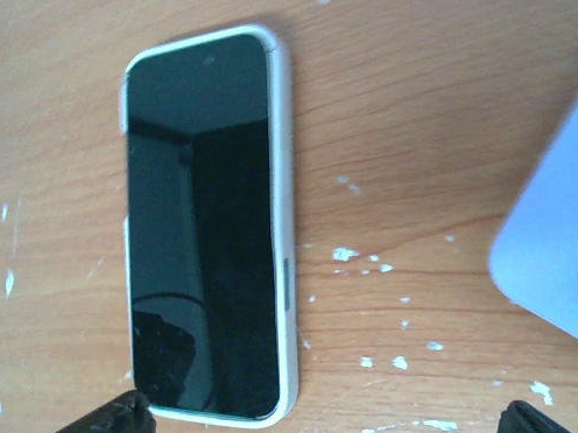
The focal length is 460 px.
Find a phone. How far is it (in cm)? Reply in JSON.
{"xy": [206, 98], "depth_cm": 17.7}
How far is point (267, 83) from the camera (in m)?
0.17
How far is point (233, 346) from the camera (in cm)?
17.4
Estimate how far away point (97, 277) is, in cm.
21.9
